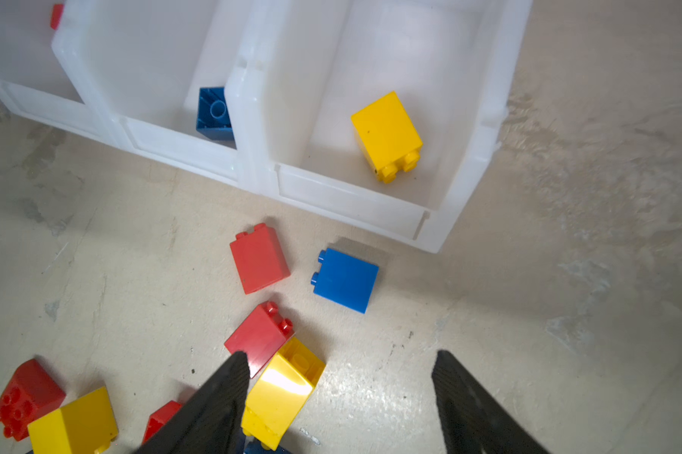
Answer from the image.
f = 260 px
If the robot must leave behind whichever item appears nearer the top of the photo, which of the blue lego at column 344, row 281 or the yellow brick at column 387, row 136 does it take?
Answer: the blue lego
If a horizontal line sweeps down the photo from its top edge, which would it touch first, the yellow brick at column 387, row 136 or the blue lego at column 344, row 281?
Answer: the yellow brick
